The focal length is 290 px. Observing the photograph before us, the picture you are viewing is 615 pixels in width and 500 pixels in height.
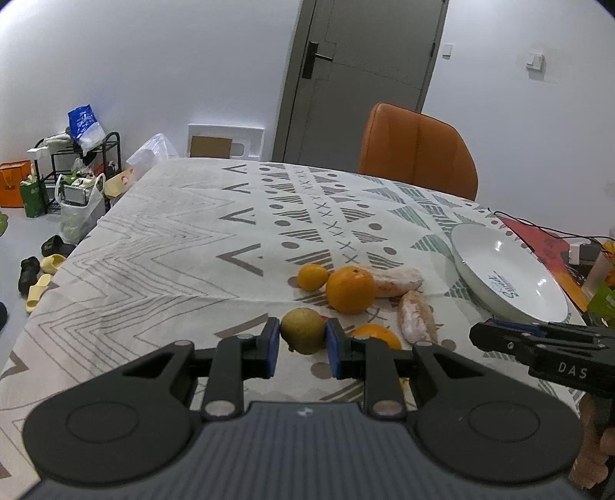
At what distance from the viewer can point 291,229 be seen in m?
0.33

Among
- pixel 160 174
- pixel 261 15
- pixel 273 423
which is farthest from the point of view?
pixel 261 15

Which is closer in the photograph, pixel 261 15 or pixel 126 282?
pixel 126 282

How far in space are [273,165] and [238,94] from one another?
1232mm

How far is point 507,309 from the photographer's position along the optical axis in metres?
0.24

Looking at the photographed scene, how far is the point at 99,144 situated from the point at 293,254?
1.67 metres

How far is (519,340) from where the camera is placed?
0.473 feet

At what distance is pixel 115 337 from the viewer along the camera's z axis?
0.554 feet

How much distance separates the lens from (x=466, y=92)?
1.17 metres

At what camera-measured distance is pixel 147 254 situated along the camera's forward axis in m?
0.24

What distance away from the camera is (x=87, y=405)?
0.05 metres

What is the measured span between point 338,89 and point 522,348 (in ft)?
5.56

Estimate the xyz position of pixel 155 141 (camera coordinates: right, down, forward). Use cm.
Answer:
(-82.2, -63.2, 132.6)

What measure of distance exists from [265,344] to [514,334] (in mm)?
164

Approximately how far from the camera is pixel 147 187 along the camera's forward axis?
35.9cm

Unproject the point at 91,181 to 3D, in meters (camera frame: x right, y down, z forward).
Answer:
(-1.144, -0.403, 1.175)

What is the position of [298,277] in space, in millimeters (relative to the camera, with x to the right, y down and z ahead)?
(-6, 18, 253)

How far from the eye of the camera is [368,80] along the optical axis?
1453 millimetres

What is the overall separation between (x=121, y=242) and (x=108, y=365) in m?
0.14

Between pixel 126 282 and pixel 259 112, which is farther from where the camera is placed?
pixel 259 112

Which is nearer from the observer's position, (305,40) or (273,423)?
(273,423)

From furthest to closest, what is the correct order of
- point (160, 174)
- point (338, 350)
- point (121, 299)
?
point (160, 174)
point (121, 299)
point (338, 350)

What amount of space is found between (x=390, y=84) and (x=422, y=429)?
1.87 metres
